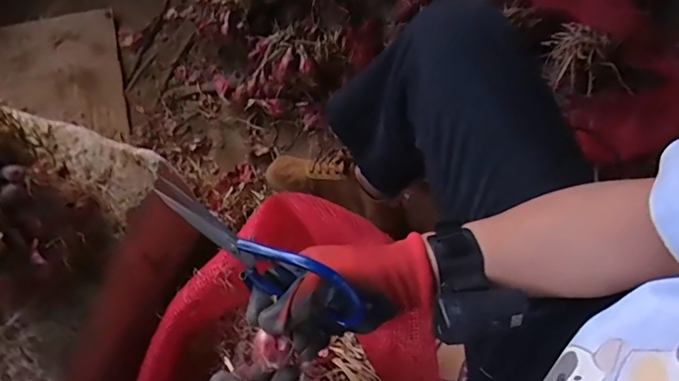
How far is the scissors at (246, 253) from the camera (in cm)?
39.8
